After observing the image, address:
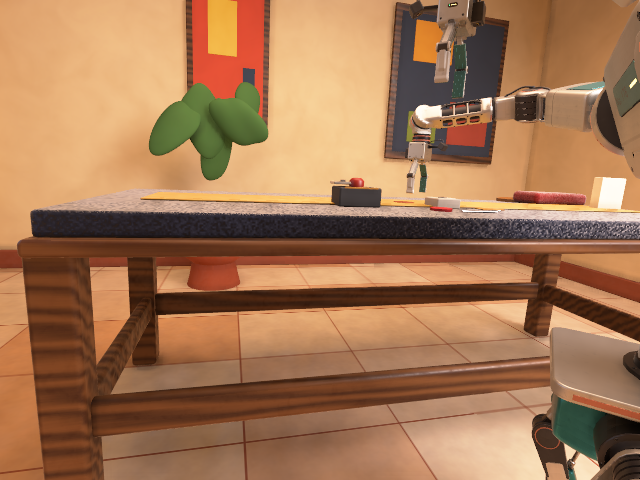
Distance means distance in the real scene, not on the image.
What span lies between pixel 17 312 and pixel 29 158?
4.683ft

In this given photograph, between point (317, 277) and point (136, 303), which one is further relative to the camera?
point (317, 277)

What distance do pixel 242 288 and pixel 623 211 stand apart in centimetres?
226.4

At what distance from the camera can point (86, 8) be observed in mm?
2814

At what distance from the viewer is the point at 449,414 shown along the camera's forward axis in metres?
1.396

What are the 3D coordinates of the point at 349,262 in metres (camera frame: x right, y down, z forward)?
(0.295, 0.225, 3.660)

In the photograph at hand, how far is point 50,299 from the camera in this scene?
77.9 centimetres

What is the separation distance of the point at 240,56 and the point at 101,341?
2424 mm

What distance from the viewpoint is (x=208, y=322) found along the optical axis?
2.122m

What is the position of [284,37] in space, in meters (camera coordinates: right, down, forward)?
(-0.308, -1.757, 3.180)

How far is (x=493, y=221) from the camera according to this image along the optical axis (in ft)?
3.321

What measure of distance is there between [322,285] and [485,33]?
2894mm

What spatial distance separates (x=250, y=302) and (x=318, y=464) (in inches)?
30.83

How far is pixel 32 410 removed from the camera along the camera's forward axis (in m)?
1.308

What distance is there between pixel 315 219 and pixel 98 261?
292.1 cm

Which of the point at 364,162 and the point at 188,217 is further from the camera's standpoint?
the point at 364,162

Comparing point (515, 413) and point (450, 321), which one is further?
point (450, 321)

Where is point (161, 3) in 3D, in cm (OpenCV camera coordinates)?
(-126.4, -188.6, 292.2)

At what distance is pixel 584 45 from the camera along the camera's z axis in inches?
132.27

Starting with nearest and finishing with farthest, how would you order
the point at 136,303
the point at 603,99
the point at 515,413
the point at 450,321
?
1. the point at 603,99
2. the point at 515,413
3. the point at 136,303
4. the point at 450,321

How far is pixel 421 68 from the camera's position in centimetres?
344.7

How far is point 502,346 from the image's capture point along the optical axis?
78.49 inches

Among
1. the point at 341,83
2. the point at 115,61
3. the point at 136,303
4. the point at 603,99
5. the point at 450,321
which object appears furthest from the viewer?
the point at 341,83
